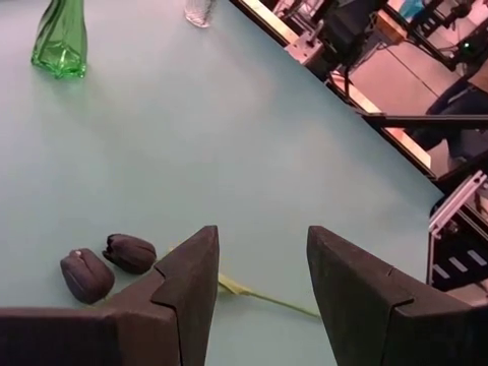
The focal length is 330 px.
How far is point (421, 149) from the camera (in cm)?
78.1
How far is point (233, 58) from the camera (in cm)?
60.1
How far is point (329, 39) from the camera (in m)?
0.618
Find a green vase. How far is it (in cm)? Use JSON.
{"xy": [59, 55], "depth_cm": 37.9}
